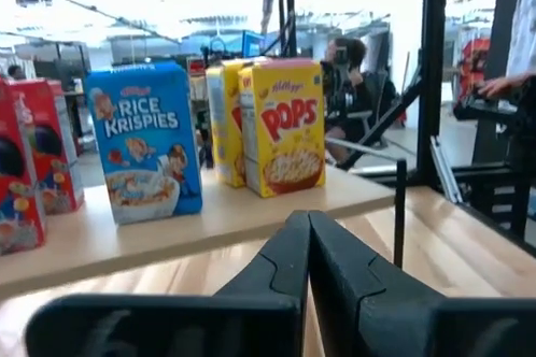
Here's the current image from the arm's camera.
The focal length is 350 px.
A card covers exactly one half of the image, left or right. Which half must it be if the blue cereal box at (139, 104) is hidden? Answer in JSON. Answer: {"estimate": "left"}
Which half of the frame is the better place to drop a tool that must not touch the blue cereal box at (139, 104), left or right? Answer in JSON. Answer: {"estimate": "right"}
